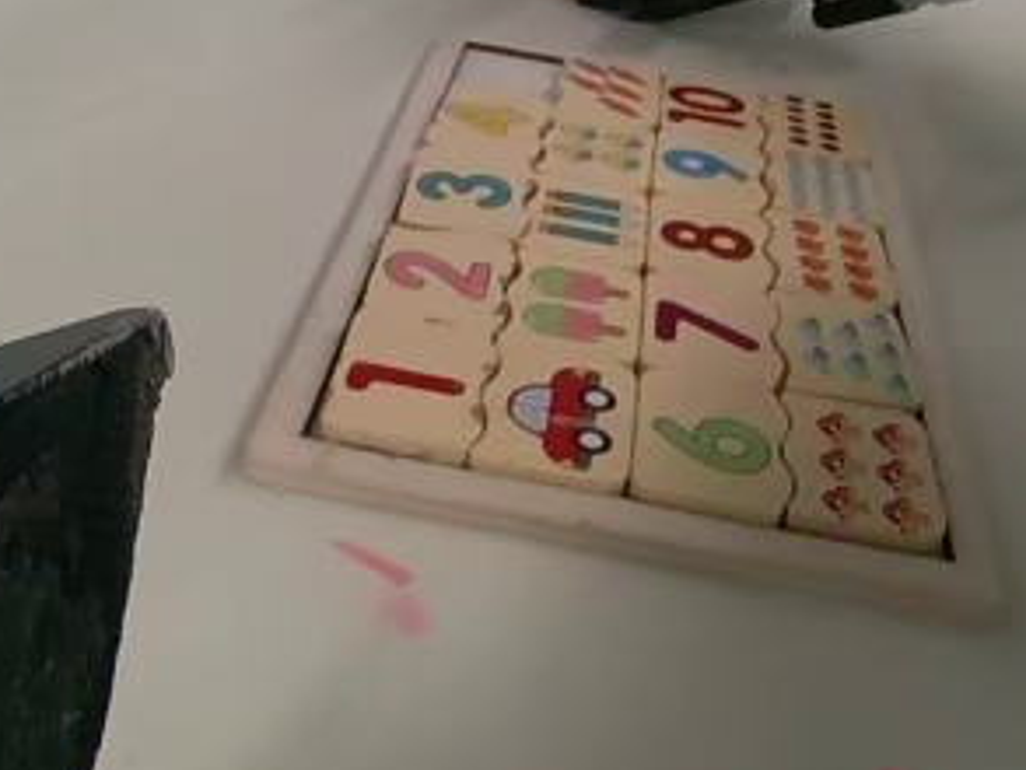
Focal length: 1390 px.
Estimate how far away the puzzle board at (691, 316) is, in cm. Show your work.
Actual size ~ 12.9 cm
Endpoints: (336, 246), (944, 366)
Size in the image = sqrt((944 - 336)**2 + (366 - 246)**2) = 620 px
Depth = focal length * actual size / size in the image = 1390 * 12.9 / 620 = 28.9 cm
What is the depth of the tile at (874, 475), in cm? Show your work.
Actual size ~ 2.8 cm
Endpoints: (785, 460), (937, 487)
Size in the image = sqrt((937 - 785)**2 + (487 - 460)**2) = 154 px
Depth = focal length * actual size / size in the image = 1390 * 2.8 / 154 = 25.3 cm
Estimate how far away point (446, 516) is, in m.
0.224
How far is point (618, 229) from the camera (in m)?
0.312
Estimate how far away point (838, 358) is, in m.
0.279
